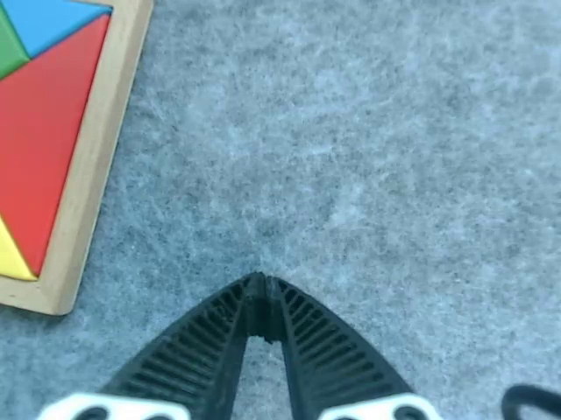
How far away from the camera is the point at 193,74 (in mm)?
147

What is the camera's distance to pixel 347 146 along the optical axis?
0.139 metres

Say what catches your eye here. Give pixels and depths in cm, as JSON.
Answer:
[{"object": "tray", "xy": [95, 174], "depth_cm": 13.7}]

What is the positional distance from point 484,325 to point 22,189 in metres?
0.159

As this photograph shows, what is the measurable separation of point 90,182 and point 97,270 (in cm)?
3.1

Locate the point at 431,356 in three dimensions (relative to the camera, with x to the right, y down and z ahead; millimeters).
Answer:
(45, 47, 128)

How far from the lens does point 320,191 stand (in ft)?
0.450

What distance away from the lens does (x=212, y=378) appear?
0.275 ft

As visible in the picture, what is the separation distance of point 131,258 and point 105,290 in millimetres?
13

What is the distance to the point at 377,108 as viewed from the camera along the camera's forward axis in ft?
0.459

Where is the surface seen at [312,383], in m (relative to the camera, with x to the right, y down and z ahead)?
(0.004, 0.037, 0.083)

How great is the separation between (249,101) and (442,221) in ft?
0.261

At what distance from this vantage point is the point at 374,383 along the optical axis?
8.3 centimetres

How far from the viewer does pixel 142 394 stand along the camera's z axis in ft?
0.259

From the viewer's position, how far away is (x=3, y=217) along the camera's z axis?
5.19 inches
